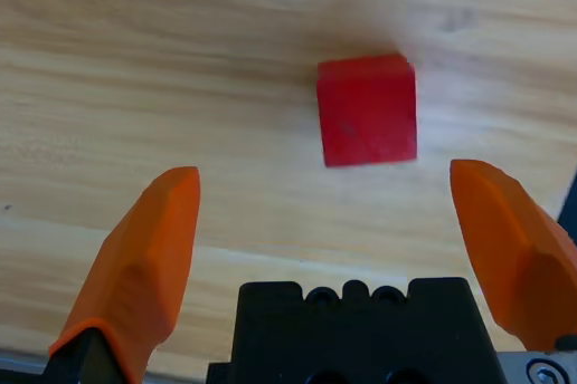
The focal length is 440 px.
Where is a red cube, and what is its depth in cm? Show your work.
Position in the image: (368, 93)
Edge pixels: (319, 114), (414, 106)
Apparent size = √((414 − 319)² + (114 − 106)²) = 95 px
Physical size ≈ 3.9 cm
Depth = focal length × physical size ÷ apparent size = 440 × 3.9 ÷ 95 = 18.1 cm
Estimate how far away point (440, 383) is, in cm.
6.1
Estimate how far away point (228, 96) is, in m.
0.227
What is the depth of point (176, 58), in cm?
22.2
